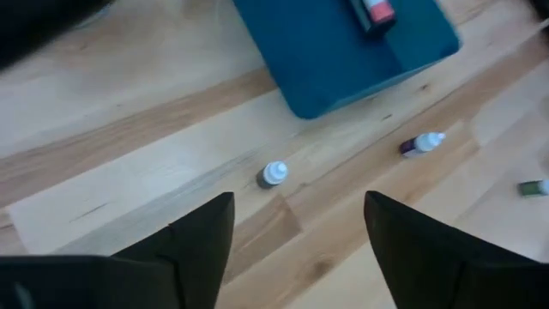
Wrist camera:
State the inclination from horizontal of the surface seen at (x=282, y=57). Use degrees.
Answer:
85 deg
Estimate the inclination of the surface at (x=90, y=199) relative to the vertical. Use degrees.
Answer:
90 deg
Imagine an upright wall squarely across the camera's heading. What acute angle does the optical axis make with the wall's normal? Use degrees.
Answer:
67 deg
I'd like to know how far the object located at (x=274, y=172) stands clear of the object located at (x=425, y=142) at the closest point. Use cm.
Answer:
15.3 centimetres
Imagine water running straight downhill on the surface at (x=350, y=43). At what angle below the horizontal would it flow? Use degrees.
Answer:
1 deg
